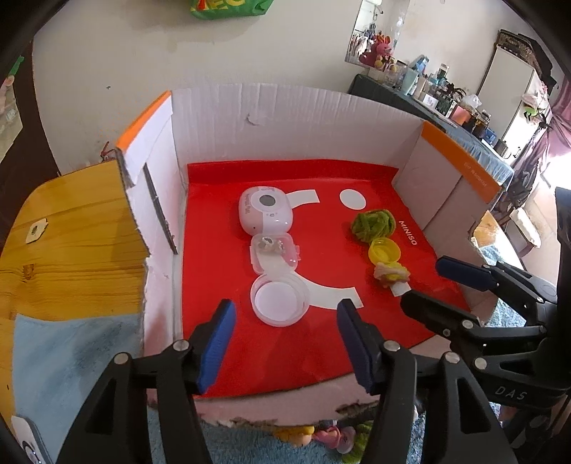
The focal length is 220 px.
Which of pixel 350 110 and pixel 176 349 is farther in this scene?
pixel 350 110

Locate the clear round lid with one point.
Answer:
(279, 302)

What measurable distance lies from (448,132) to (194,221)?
0.865m

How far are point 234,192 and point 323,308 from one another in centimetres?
14.2

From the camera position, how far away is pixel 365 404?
86 mm

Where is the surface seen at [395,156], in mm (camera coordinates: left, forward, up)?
(-139, 234, 115)

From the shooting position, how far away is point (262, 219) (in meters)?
0.171

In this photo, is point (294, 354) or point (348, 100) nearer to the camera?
point (294, 354)

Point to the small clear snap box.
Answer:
(273,251)

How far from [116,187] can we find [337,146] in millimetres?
276

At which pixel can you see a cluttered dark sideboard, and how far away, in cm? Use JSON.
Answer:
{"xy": [428, 100], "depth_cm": 79.7}

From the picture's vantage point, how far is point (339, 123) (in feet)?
0.642

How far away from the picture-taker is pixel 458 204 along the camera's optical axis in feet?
0.580

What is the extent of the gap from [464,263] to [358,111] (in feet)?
0.583

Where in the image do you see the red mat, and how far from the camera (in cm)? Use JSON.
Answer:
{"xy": [253, 356], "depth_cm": 12.9}

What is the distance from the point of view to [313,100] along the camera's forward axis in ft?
0.565

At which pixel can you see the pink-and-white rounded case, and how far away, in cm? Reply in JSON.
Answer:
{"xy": [265, 211], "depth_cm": 17.4}

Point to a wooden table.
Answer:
[64,228]

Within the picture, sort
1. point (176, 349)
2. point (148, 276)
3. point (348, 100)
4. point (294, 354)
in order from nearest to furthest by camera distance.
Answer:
1. point (176, 349)
2. point (148, 276)
3. point (294, 354)
4. point (348, 100)

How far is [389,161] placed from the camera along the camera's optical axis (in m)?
0.241

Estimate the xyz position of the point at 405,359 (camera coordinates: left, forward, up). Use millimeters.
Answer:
(-44, 64, -41)

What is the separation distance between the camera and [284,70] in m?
0.834

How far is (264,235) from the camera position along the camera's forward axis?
0.172 metres
